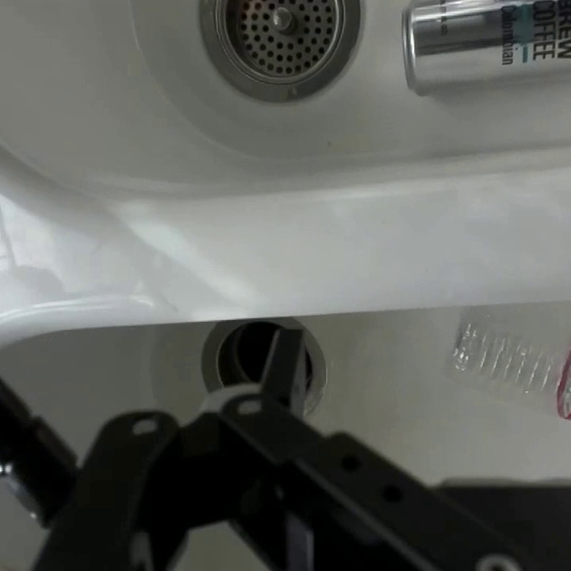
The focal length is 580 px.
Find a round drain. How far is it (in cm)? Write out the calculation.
Position in the image: (281, 42)
Opposite edges: (208, 50), (351, 50)
Size in the image = 351 − 208 = 143 px
Real size ≈ 10.2 cm
Distance from the camera = focal length × real size ÷ size in the image = 580 × 10.2 ÷ 143 = 41.4 cm
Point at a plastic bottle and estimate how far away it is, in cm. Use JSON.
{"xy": [556, 379], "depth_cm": 47.5}
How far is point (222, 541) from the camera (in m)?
0.553
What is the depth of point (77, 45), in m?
0.348
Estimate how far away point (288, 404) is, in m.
0.128
